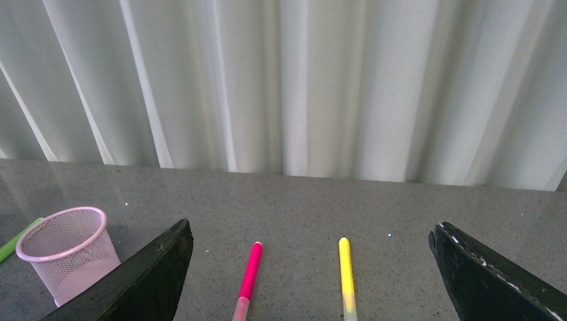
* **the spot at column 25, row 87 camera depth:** 66.7 cm
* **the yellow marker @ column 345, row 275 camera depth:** 43.5 cm
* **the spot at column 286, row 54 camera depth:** 57.6 cm
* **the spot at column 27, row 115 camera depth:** 69.5 cm
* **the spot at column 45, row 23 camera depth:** 60.4 cm
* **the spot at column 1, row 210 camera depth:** 60.2 cm
